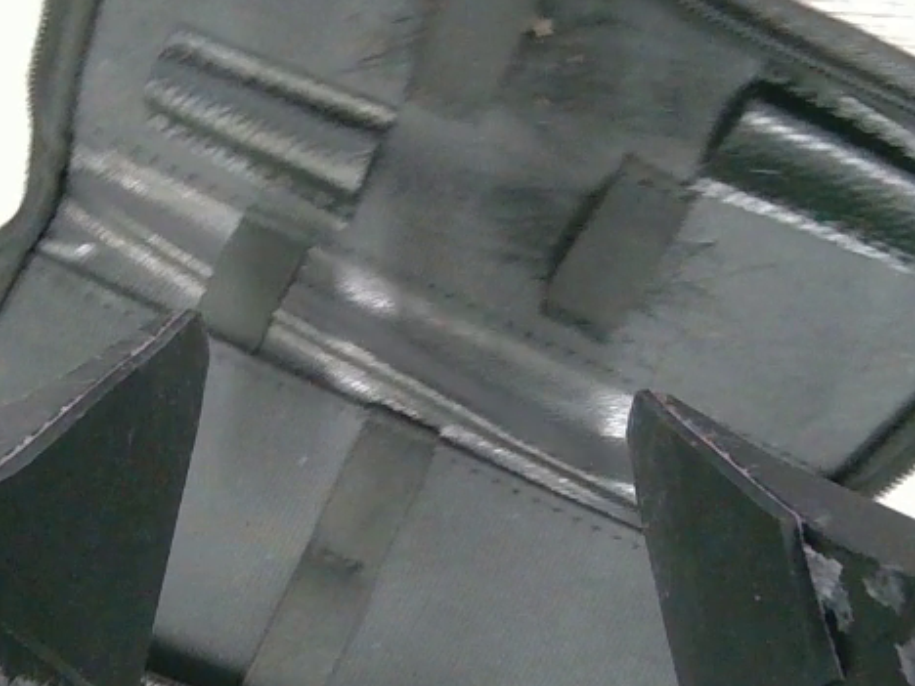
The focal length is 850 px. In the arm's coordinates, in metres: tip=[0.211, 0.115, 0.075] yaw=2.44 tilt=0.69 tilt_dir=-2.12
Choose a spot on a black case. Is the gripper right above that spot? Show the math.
Black case: pixel (524, 180)
Where the gripper would land: (441, 332)
Gap right in the picture ≈ 0.019 m
Gap up in the picture ≈ 0.038 m
Picture right, in the arm's axes = (cos(yaw), sin(yaw)) = (cos(2.44), sin(2.44)) = (-0.764, 0.645)
Picture up, in the arm's axes = (-sin(yaw), cos(yaw)) = (-0.645, -0.764)
Move = gap right * picture right + gap up * picture up = 0.019 * (-0.764, 0.645) + 0.038 * (-0.645, -0.764) = (-0.039, -0.017) m
New position = tip + move = (0.211, 0.115) + (-0.039, -0.017) = (0.172, 0.098) m
Distance to move = sqrt((-0.039)^2 + (-0.017)^2) = 0.043 m
Lined up (within 0.02 m)? 0.043 >= 0.02, so no
